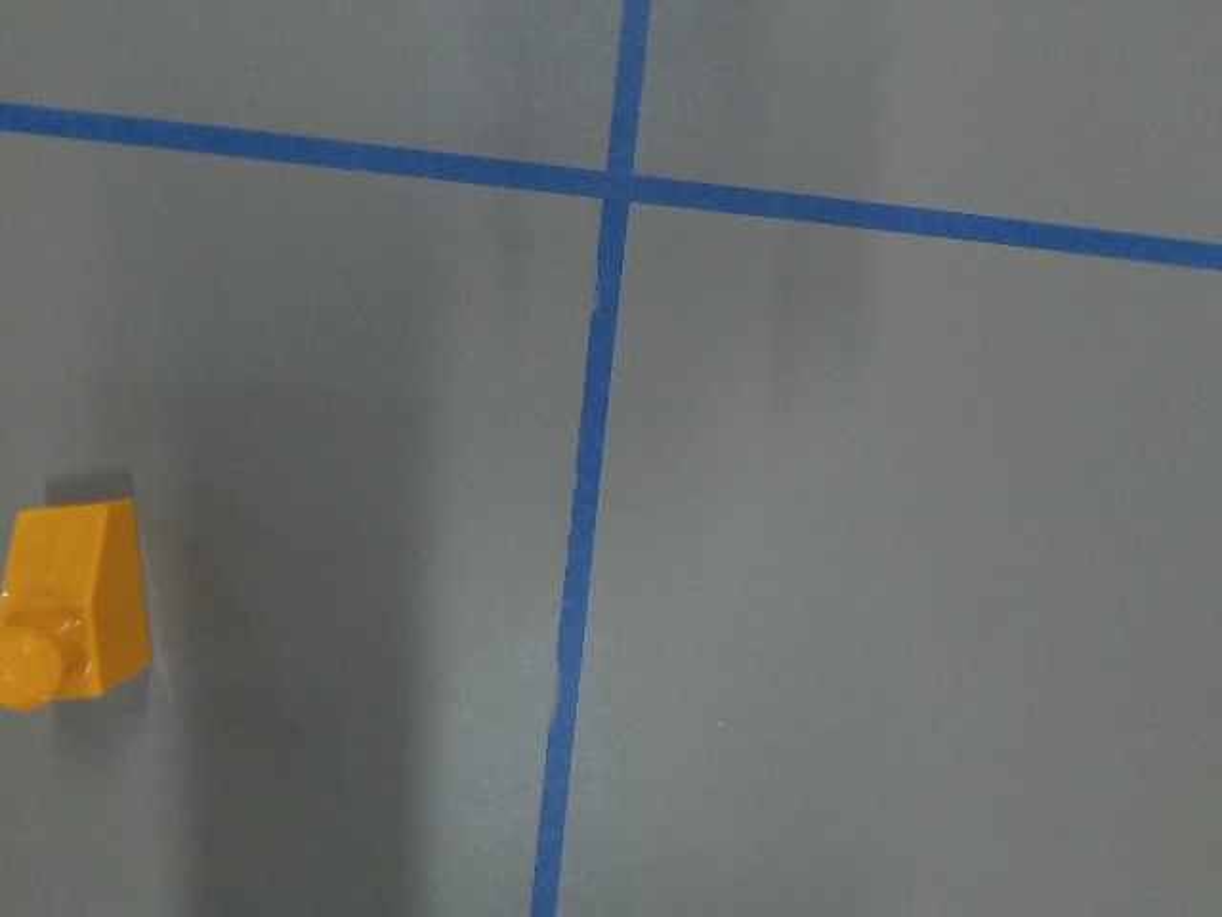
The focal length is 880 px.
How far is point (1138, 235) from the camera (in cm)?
33.9
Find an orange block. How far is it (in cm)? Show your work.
Pixel: (73, 625)
Edge pixels: (59, 506), (77, 698)
Size in pixels = √((77 − 59)² + (698 − 506)²) = 193 px
Physical size ≈ 6.6 cm
Depth = focal length × physical size / size in pixels = 880 × 6.6 / 193 = 30.1 cm
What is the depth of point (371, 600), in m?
0.330
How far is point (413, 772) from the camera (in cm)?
33.5
